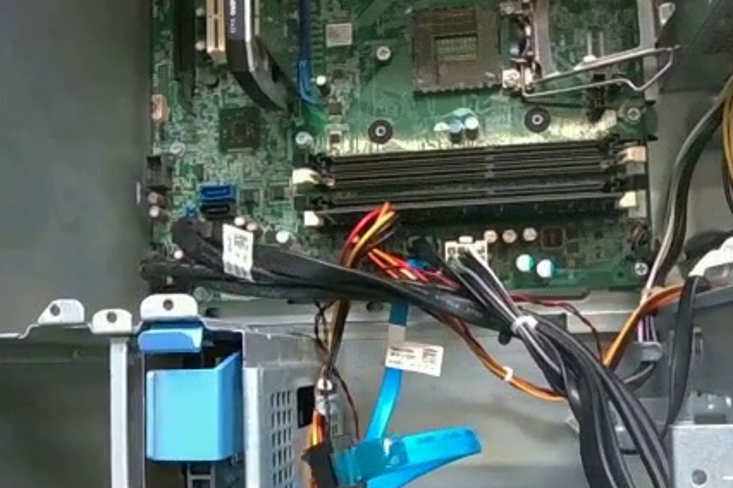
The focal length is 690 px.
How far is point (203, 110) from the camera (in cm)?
34.8
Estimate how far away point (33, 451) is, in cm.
25.7
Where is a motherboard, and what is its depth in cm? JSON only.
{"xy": [437, 61], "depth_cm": 33.0}
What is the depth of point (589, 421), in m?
0.227
